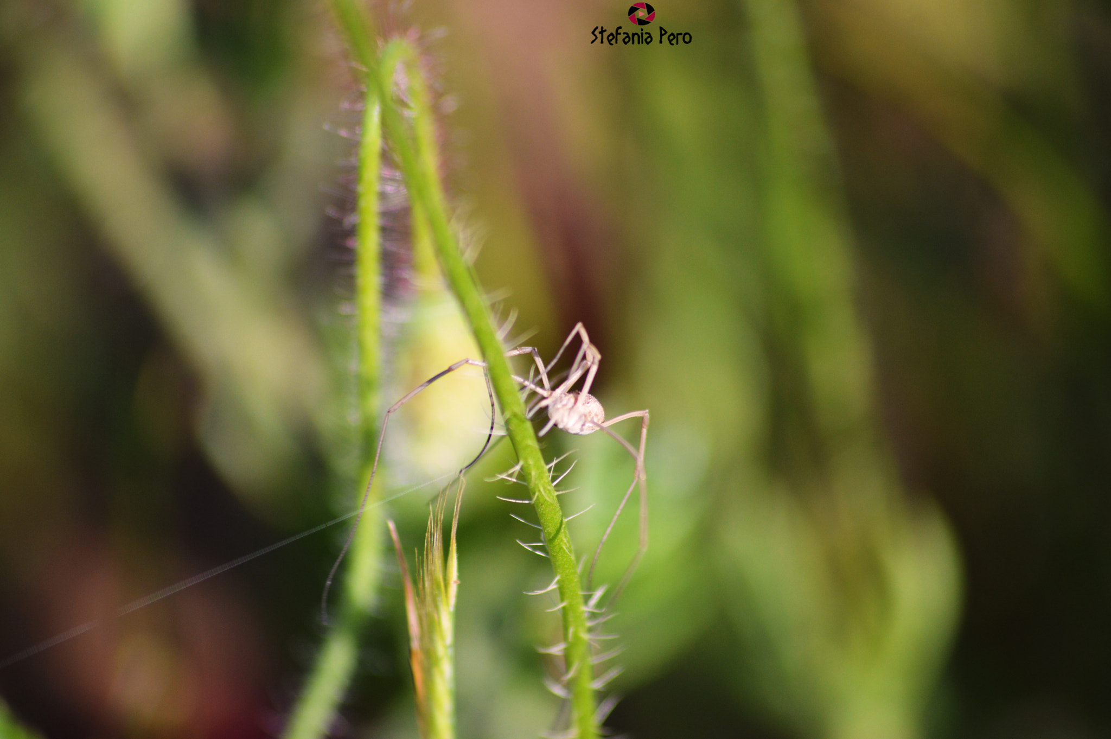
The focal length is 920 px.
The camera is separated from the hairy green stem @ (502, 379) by 6 cm.
